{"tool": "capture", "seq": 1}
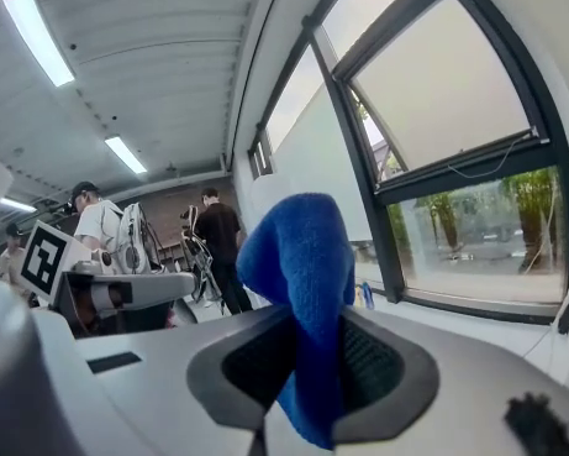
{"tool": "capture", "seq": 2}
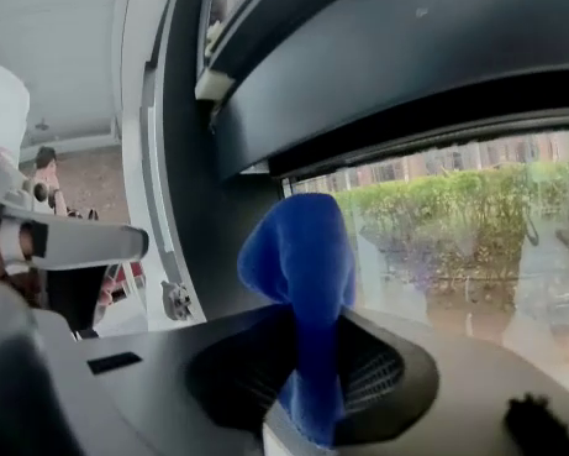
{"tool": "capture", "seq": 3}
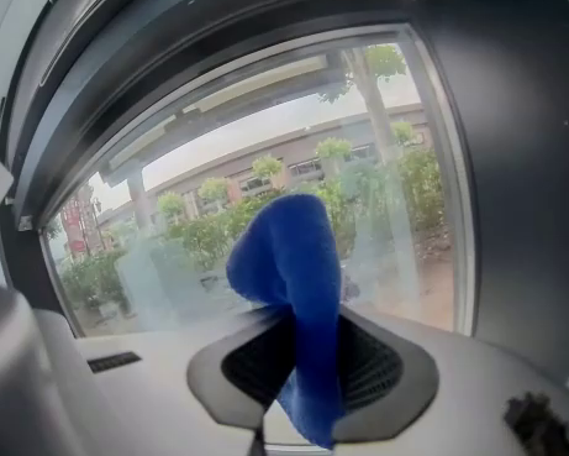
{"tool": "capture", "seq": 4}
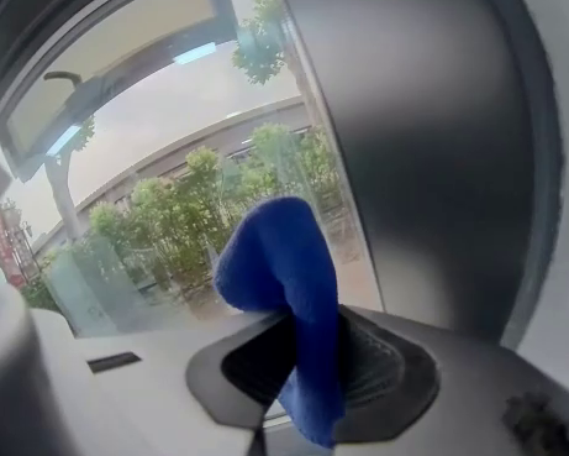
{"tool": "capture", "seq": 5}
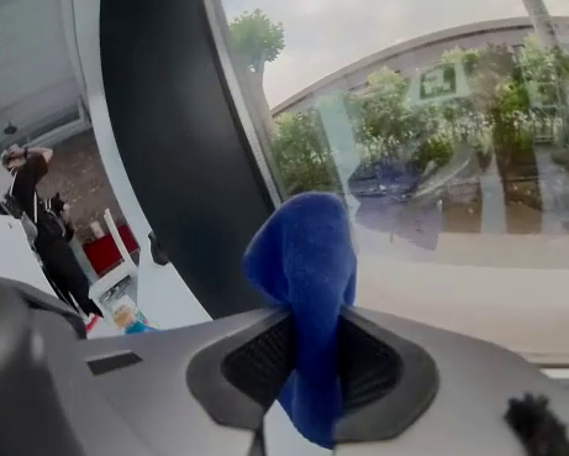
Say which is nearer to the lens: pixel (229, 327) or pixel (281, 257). pixel (229, 327)
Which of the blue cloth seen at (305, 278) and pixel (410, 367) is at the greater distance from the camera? the blue cloth seen at (305, 278)
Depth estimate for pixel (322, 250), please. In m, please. 0.09 m
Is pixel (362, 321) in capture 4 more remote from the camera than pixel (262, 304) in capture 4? no
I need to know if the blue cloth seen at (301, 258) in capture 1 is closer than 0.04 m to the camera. no
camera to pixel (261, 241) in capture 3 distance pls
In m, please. 0.11 m
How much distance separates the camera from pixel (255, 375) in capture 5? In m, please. 0.07 m
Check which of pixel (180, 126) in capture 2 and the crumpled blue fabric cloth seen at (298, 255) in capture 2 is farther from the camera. pixel (180, 126) in capture 2
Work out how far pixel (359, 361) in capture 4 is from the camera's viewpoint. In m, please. 0.07 m
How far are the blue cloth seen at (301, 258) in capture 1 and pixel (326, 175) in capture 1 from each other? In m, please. 1.52 m
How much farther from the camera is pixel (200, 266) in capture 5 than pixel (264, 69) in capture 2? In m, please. 0.12 m
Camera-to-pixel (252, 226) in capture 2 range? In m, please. 0.19 m
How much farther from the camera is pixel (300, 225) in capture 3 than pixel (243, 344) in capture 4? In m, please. 0.03 m
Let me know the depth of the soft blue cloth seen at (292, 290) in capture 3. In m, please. 0.09 m
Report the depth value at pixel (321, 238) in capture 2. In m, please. 0.10 m
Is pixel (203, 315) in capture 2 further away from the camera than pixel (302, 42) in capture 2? yes
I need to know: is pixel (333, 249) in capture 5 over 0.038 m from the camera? yes
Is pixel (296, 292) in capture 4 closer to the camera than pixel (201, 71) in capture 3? yes
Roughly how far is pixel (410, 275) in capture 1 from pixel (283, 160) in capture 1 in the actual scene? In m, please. 1.89 m
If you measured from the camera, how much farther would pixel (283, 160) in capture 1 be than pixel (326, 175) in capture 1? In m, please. 0.74 m
